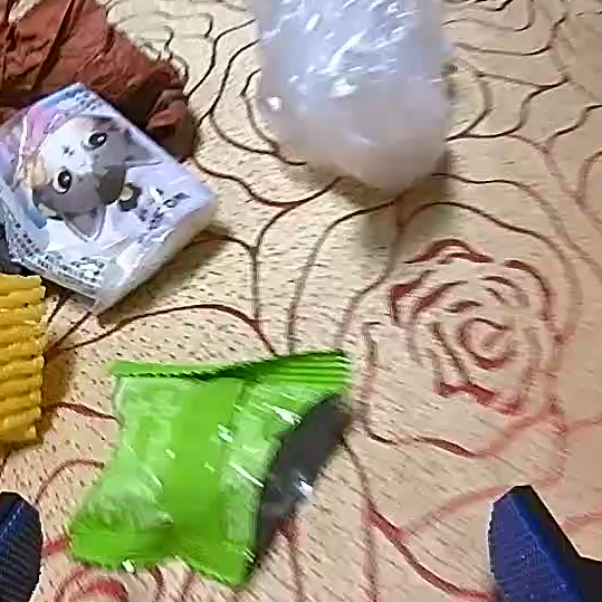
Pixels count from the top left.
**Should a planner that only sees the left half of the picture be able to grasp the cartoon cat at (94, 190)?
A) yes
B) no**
A

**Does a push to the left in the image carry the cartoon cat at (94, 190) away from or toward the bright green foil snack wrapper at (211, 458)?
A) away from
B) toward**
A

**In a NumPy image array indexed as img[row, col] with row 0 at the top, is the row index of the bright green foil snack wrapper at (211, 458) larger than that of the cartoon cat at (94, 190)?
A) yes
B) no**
A

